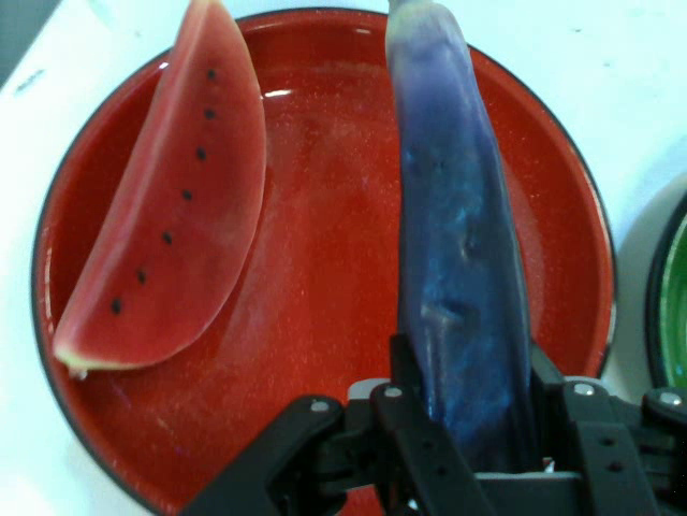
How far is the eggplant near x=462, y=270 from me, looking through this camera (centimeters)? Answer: 15.8 centimeters
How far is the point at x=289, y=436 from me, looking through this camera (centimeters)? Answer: 12.2 centimeters
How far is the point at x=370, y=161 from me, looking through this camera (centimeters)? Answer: 32.2 centimeters
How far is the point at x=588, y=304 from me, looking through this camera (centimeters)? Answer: 27.7 centimeters
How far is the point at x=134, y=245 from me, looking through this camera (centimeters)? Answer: 23.1 centimeters
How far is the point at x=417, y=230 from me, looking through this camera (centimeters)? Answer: 16.4 centimeters
